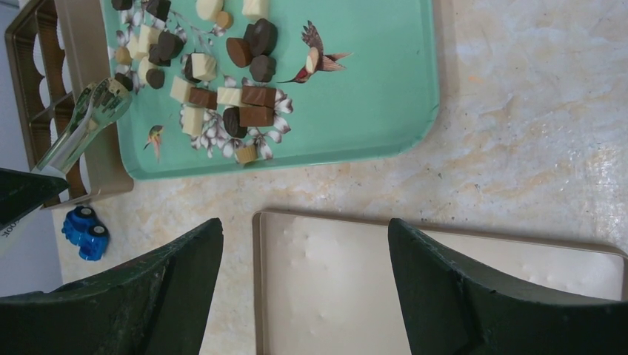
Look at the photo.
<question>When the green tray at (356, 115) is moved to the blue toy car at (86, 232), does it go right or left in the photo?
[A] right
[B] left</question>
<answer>B</answer>
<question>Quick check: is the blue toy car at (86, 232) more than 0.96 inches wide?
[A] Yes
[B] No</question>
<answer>A</answer>
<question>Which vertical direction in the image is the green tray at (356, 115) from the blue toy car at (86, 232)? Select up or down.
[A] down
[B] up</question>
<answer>B</answer>
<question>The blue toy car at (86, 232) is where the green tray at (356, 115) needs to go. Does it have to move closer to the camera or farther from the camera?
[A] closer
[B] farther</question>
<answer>B</answer>
